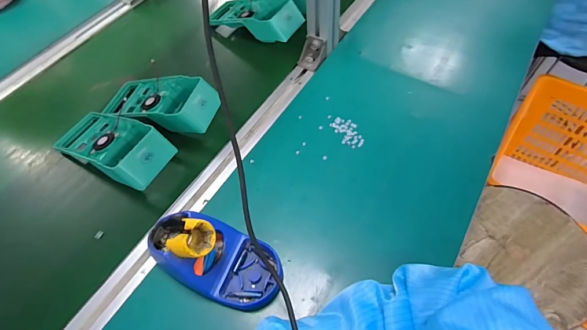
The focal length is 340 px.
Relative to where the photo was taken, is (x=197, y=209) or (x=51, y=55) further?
(x=51, y=55)

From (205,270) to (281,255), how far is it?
0.297 feet

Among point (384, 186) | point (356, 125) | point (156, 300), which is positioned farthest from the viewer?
point (356, 125)

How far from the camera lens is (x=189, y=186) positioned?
1.567ft

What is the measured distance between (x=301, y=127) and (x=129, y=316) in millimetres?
328

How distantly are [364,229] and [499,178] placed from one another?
3.535 ft

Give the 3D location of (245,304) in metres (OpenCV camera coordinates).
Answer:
(-0.053, 0.153, 0.378)

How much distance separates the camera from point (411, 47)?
2.004ft

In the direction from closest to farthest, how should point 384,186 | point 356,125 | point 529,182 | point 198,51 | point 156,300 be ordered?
point 156,300 → point 384,186 → point 356,125 → point 198,51 → point 529,182

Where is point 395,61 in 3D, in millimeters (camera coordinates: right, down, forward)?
(176, -179, 595)

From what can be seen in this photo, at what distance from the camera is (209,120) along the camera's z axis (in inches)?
20.31

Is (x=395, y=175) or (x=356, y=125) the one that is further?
(x=356, y=125)

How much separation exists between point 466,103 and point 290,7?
13.54 inches

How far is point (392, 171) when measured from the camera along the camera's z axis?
461 millimetres

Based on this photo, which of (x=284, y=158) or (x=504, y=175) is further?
(x=504, y=175)

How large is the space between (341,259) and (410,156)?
0.18 m

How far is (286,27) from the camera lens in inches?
24.24

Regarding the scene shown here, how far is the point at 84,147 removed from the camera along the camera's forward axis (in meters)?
0.51

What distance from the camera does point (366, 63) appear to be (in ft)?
1.94

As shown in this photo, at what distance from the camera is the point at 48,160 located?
0.52 meters

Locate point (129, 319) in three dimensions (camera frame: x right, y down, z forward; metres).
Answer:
(-0.184, 0.173, 0.384)

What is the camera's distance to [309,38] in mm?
588
